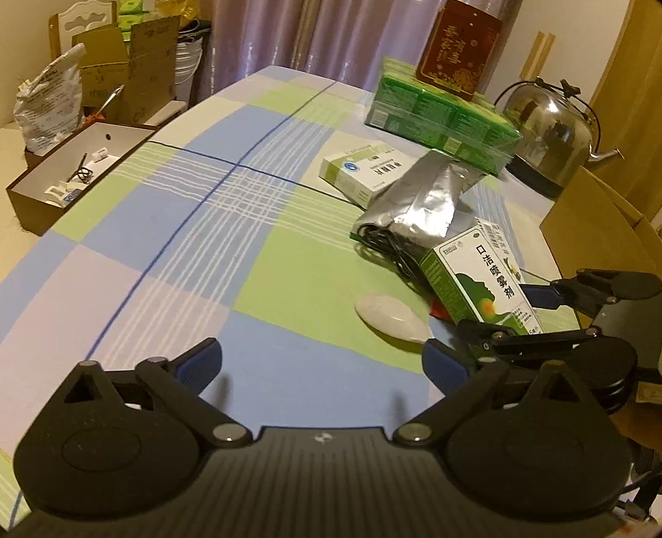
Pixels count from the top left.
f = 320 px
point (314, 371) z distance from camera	196 mm
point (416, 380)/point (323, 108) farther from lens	point (323, 108)
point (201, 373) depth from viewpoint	113 mm
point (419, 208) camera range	279 mm
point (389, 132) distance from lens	489 mm
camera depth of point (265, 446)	56 mm
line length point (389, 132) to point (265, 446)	518 mm
